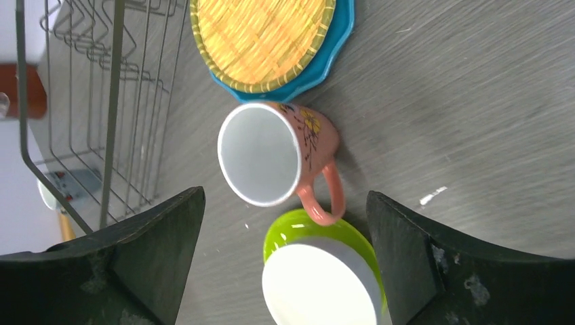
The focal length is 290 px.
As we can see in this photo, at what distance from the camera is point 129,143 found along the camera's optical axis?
1.667ft

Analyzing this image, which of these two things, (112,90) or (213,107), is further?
(213,107)

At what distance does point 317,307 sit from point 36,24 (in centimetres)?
74.4

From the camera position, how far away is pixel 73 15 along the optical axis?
0.528 m

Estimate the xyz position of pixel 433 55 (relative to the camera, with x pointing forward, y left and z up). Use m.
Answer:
(0.239, -0.119, 0.089)

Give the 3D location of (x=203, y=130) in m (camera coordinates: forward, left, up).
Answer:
(0.404, 0.119, 0.046)

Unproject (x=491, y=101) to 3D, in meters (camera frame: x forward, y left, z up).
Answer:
(0.224, -0.156, 0.048)

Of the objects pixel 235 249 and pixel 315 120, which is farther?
pixel 235 249

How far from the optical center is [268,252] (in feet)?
1.184

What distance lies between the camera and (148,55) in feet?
1.420

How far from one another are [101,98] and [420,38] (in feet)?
1.758

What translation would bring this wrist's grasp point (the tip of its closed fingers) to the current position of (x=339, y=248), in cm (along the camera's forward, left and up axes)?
(10.8, -4.7, -5.8)

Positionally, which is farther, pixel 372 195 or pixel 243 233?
pixel 243 233

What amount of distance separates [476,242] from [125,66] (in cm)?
52.7

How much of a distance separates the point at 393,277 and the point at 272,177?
16.7 cm

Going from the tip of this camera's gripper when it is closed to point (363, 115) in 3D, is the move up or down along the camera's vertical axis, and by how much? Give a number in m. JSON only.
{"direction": "up", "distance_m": 0.063}

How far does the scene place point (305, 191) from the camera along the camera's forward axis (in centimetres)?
23.4

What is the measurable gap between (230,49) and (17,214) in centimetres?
79.4

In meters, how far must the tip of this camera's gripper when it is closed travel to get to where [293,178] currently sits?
0.068

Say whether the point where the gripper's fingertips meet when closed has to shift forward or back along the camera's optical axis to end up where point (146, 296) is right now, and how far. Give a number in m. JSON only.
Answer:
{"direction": "back", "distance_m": 0.059}

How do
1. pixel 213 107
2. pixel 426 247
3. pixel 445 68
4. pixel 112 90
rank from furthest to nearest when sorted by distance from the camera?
pixel 213 107 > pixel 112 90 > pixel 445 68 > pixel 426 247

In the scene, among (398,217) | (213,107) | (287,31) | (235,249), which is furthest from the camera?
(235,249)

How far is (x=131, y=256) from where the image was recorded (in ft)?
0.268

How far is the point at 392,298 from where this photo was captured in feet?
0.368

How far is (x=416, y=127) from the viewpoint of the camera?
10.11 inches

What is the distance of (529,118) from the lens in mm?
214

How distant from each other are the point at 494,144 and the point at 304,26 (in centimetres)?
18.8
